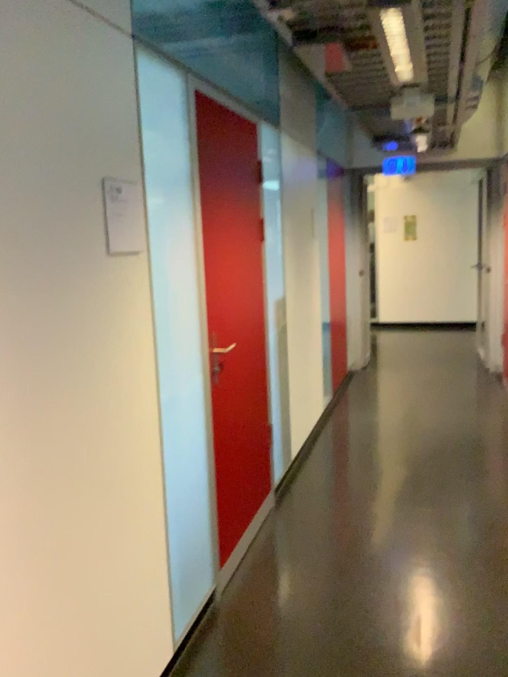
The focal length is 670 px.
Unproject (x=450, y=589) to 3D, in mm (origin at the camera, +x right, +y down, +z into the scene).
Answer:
(829, 1060, 2826)

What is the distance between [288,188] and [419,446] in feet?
6.61

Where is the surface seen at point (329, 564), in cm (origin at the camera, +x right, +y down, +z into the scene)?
(35, 104, 309)

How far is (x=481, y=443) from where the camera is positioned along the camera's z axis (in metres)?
4.67

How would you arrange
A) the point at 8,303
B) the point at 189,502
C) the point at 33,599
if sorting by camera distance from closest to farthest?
the point at 8,303
the point at 33,599
the point at 189,502

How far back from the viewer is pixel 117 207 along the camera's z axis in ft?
6.44

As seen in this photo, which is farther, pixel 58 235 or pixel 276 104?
pixel 276 104

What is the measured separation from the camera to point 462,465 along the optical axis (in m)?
4.27

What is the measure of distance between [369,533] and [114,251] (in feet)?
7.01

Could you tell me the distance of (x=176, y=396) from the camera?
2.46 meters

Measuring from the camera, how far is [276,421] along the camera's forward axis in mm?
3881

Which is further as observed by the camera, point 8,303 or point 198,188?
point 198,188

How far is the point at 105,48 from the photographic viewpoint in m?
1.89

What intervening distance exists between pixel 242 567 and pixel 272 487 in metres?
0.80

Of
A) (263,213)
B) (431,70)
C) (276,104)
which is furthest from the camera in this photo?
(276,104)

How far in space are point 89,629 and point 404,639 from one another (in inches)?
49.3

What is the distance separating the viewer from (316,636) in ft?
8.34

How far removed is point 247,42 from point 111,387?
2.67m

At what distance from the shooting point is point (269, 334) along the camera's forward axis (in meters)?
3.74

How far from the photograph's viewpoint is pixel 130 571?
81.2 inches

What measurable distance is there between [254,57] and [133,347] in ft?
7.79

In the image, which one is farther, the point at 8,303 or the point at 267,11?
the point at 267,11

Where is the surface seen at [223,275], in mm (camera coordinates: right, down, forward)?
(-135, -277, 2942)
